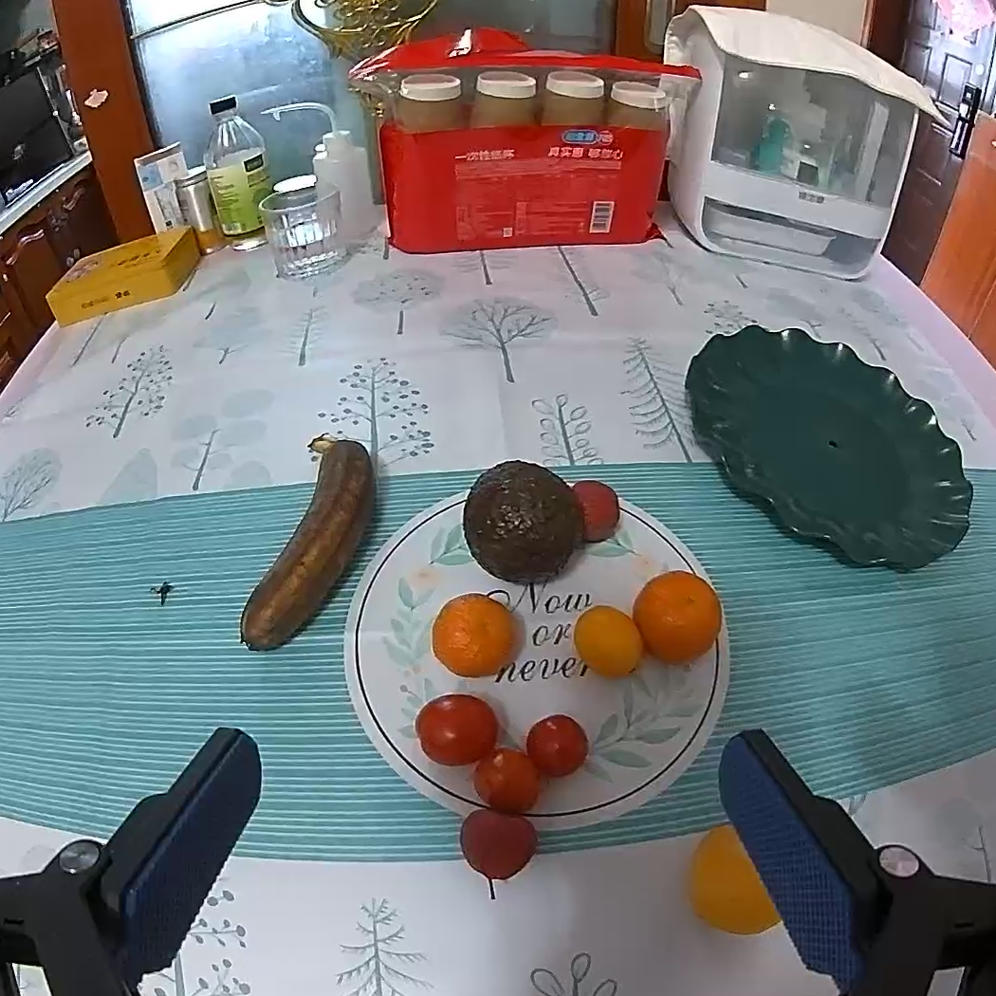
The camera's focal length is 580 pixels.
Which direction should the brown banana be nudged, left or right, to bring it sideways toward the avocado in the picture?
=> right
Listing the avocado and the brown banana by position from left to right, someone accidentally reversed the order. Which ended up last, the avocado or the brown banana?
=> the brown banana
